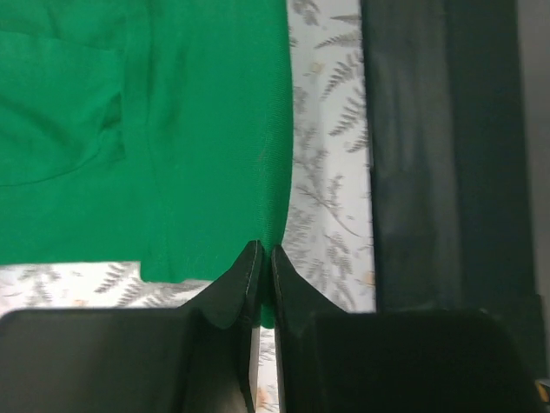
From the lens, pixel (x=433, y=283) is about 0.268m away.
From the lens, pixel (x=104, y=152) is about 0.263m away.
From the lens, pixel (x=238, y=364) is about 0.075m away.
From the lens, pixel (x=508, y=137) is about 0.271m away.
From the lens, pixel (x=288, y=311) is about 0.077m away.
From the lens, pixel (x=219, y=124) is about 0.259m away.
